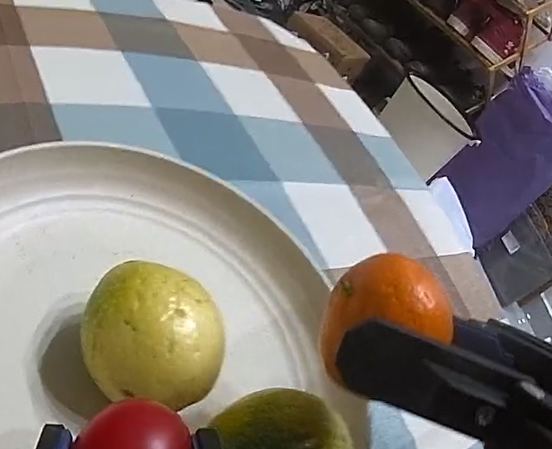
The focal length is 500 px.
what depth is point (x=35, y=23) at
Answer: Approximately 30.2 centimeters.
depth of point (x=95, y=4) relative to point (x=222, y=356), how much more
Answer: Approximately 20.2 centimeters.
what is distance of point (x=364, y=35) to the camera
Answer: Approximately 157.4 centimeters.
Guess how far point (x=64, y=129) is from the lens.
Answer: Approximately 24.5 centimeters.
How distant is point (x=95, y=4) from point (x=364, y=35)?
Answer: Approximately 137.2 centimeters.
